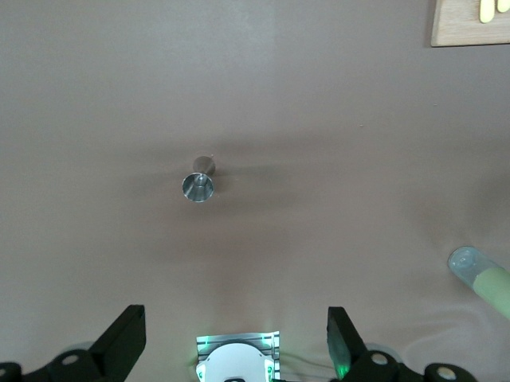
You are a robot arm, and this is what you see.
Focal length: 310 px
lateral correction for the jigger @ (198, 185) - left
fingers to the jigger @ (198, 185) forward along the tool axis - 12.6 in
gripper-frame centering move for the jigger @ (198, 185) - left: 3.2 in, up: 1.9 in
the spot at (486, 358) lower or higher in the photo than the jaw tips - lower
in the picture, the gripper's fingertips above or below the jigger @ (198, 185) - below
